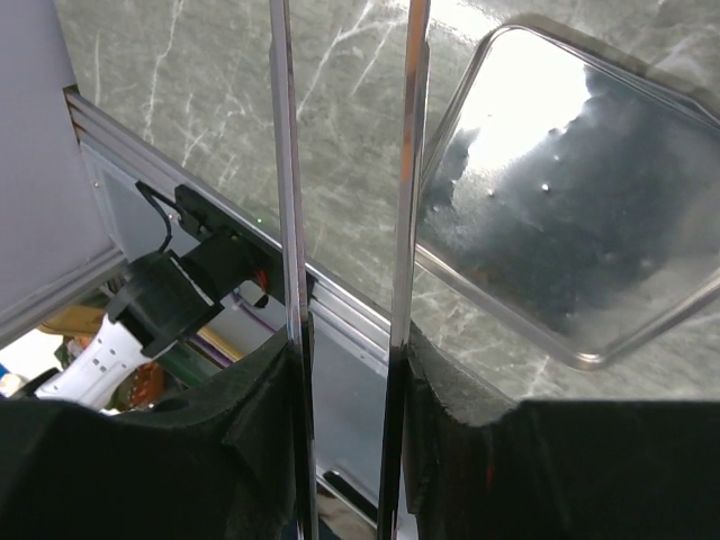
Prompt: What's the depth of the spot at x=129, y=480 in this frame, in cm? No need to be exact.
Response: About 4cm

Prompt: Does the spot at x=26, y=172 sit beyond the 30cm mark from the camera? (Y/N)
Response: Y

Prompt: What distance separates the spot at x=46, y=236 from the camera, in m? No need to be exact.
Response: About 0.62m

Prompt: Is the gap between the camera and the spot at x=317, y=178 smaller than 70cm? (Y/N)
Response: Y

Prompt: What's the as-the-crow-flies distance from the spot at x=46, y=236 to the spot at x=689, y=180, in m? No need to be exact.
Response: About 0.74m

